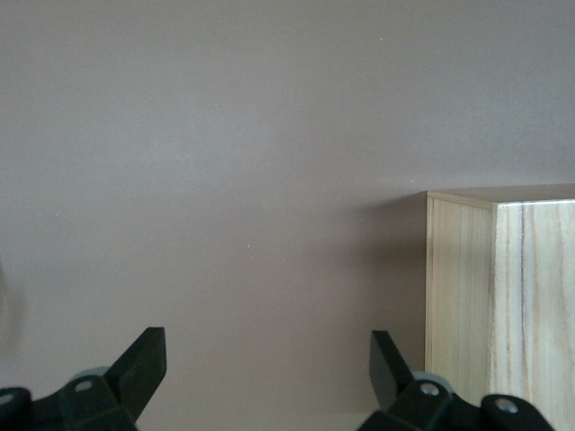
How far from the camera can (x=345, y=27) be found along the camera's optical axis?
1.848ft

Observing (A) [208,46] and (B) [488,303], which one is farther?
(A) [208,46]

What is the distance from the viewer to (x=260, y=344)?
25.24 inches

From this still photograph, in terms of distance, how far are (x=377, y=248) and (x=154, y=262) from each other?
0.400 metres

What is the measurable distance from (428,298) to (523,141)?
31.2 centimetres

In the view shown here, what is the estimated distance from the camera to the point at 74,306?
0.641 m

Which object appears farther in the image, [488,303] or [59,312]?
[59,312]

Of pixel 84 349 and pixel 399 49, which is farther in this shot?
pixel 84 349

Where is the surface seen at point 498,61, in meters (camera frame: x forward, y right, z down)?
(0.565, 0.340, -0.258)

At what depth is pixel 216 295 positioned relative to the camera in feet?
2.071

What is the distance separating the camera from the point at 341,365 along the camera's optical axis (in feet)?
2.108

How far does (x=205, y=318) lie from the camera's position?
63.7cm

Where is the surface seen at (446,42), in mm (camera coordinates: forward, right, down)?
(563, 254, -288)

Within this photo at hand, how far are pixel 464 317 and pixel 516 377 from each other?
0.092 meters

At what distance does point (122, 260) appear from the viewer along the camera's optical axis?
24.70 inches

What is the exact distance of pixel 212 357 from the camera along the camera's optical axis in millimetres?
647

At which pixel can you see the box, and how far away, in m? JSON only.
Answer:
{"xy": [503, 305], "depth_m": 0.396}

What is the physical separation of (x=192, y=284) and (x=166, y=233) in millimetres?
103
